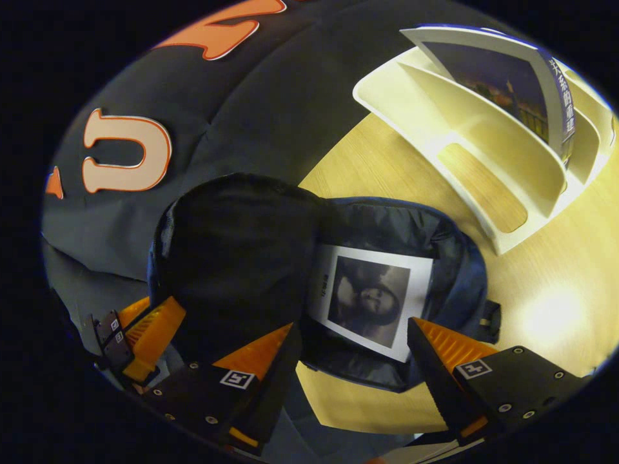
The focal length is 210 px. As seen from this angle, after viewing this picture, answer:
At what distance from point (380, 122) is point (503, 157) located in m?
0.29

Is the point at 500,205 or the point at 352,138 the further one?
the point at 352,138

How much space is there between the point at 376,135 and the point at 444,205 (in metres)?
0.24

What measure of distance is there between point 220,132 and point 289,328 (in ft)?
1.37

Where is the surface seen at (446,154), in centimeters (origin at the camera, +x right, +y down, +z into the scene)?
(20.3, -13.8, 24.7)

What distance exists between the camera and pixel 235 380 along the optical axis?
62 millimetres

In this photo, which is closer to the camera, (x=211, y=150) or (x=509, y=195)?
(x=509, y=195)

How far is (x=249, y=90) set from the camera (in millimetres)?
288

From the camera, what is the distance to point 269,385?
69 mm

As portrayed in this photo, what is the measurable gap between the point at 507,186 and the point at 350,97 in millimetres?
364

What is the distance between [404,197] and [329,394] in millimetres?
491

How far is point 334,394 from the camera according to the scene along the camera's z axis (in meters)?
0.32

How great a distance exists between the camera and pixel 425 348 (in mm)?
86

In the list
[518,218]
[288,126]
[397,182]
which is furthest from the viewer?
[288,126]

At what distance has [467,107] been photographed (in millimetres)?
148

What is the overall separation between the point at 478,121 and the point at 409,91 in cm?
9.7

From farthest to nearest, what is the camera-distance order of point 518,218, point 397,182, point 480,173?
point 397,182 → point 480,173 → point 518,218

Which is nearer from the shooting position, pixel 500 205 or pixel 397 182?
pixel 500 205

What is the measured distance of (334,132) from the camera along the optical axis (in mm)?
446

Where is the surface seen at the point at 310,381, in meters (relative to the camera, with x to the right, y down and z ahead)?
(-0.018, 0.406, 0.377)

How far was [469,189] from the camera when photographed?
0.22 metres

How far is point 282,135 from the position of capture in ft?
1.38

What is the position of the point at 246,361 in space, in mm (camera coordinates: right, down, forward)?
(-37, 77, 86)
